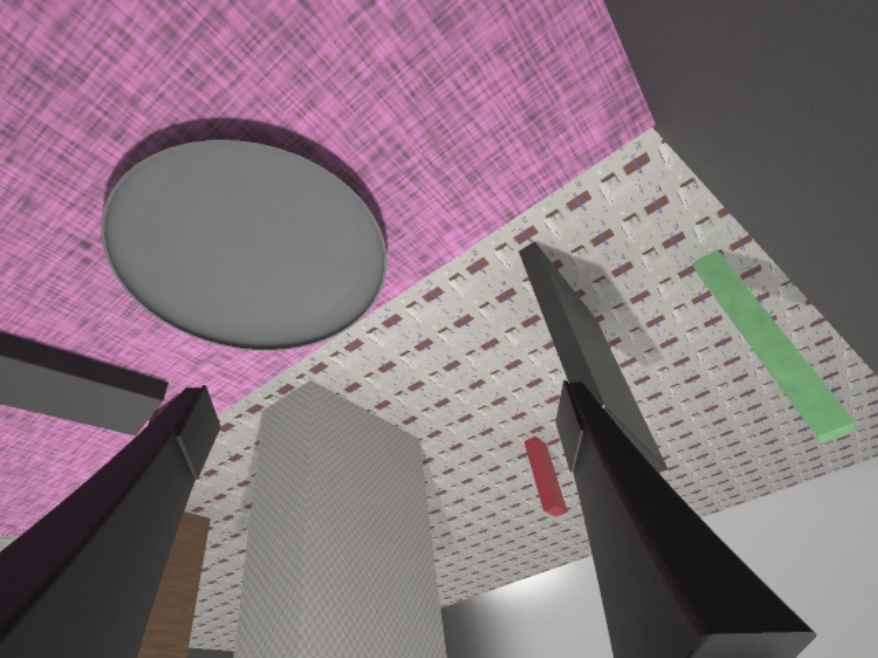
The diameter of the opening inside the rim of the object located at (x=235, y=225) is 7.8in.
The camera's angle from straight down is 48°.
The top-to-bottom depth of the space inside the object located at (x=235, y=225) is 0.5in.
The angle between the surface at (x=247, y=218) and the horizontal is 0°.
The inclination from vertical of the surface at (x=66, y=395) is 90°.
